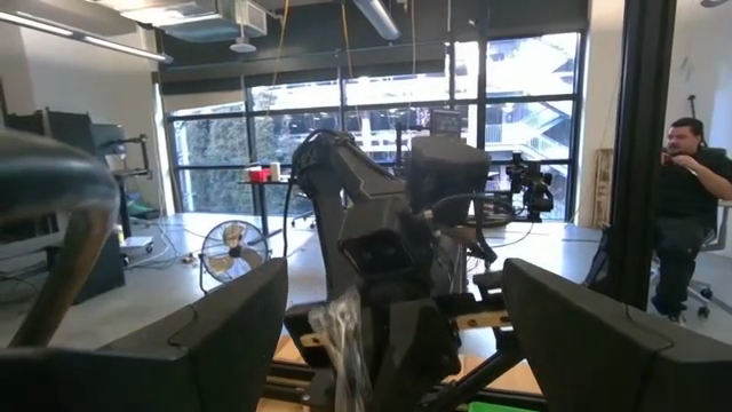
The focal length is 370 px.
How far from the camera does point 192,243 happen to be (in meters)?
4.272

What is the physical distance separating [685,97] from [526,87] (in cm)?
140.7

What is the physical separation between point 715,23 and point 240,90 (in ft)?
16.274

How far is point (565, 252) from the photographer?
3.633m

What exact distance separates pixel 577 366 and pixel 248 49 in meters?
5.083

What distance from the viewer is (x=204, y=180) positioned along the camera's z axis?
5202 mm

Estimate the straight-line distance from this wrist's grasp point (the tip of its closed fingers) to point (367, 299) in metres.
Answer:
0.156

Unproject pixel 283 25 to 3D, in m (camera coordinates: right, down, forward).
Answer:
(-1.040, -2.235, 4.487)

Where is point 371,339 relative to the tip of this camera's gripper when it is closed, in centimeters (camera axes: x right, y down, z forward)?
(-0.8, 6.3, 12.4)

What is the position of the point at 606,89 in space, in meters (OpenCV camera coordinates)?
(2.356, -1.181, 3.625)

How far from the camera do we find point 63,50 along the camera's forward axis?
414.9 centimetres

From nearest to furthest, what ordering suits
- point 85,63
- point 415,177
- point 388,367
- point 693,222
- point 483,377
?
point 388,367 → point 415,177 → point 483,377 → point 693,222 → point 85,63

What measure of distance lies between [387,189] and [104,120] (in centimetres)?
543.9

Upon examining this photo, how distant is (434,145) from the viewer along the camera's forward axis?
11.70 inches

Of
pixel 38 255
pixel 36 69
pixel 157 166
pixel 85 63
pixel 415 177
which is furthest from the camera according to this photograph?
pixel 157 166

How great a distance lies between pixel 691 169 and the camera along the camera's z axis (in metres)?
2.300

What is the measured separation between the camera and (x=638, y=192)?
40.1 cm

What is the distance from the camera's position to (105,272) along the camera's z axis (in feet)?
10.756

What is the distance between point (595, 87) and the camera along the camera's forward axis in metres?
3.656

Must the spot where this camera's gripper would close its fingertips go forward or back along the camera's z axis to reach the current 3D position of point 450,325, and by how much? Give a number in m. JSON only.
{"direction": "forward", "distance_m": 0.125}

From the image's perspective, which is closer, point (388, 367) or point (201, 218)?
point (388, 367)

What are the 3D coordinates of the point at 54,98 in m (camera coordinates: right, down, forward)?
(-3.509, -1.232, 4.091)

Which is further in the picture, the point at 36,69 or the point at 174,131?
the point at 174,131

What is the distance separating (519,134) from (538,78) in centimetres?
61.2

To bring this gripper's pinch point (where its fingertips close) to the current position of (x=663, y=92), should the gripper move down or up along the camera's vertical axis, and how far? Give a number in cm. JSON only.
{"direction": "up", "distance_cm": 14.1}

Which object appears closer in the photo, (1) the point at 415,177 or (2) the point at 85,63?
(1) the point at 415,177

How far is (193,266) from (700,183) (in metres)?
4.275
